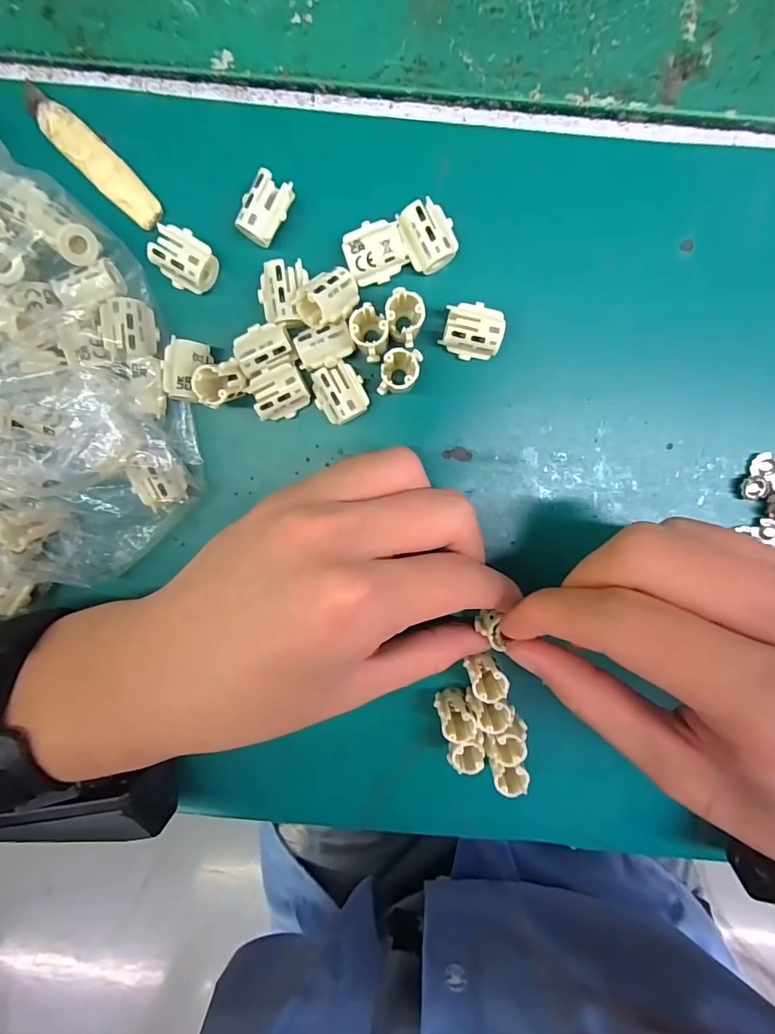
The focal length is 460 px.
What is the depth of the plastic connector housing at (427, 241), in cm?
17.5
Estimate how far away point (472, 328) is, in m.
0.17
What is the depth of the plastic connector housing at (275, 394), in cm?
18.5
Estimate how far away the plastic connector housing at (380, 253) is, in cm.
17.7
